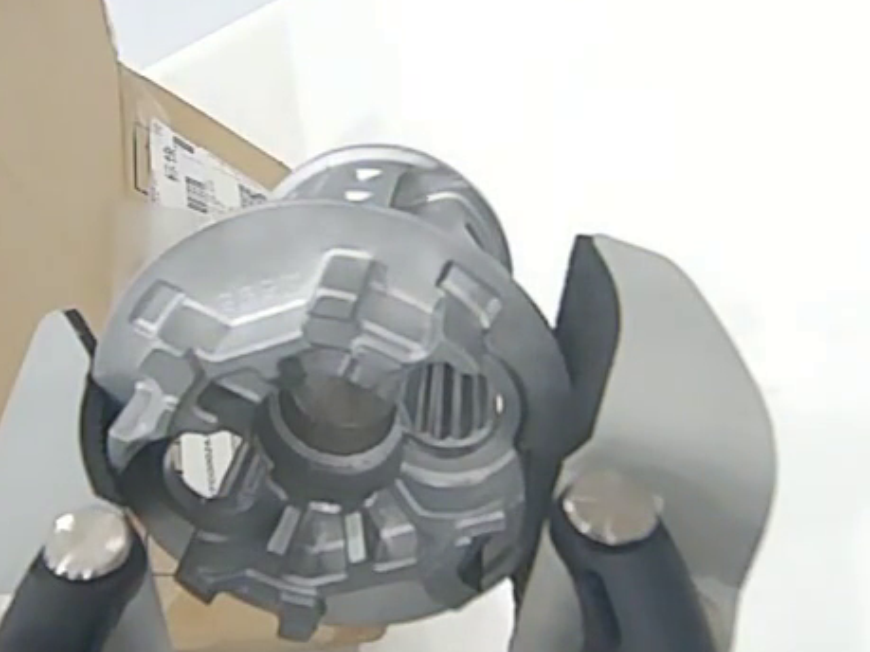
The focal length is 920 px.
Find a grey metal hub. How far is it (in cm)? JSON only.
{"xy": [355, 330], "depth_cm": 10.3}
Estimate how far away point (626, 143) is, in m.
0.42
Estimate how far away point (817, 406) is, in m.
0.35
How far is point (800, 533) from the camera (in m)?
0.34
